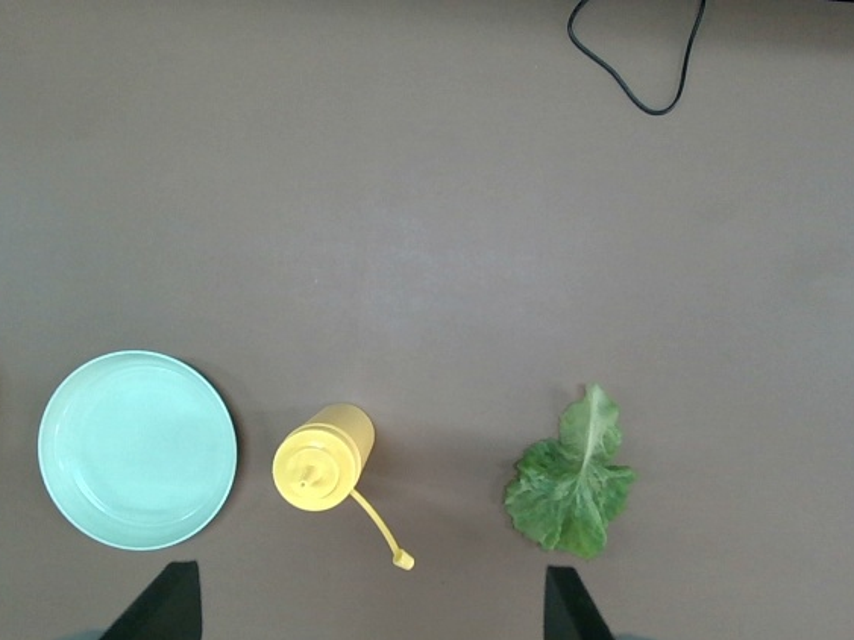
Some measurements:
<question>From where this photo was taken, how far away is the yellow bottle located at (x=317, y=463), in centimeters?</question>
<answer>Close to 42.5 cm.</answer>
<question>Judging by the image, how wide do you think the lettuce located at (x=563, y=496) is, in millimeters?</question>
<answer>Probably around 106 mm.</answer>
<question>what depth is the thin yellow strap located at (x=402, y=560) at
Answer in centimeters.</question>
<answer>Looks like 51.0 cm.</answer>
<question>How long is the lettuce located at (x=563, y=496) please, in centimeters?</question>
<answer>Around 16.0 cm, longest side.</answer>
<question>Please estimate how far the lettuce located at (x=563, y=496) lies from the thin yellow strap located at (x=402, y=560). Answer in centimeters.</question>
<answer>Straight line: 17.3 cm.</answer>
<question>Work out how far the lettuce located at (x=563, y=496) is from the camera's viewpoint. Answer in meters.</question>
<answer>About 0.573 m from the camera.</answer>
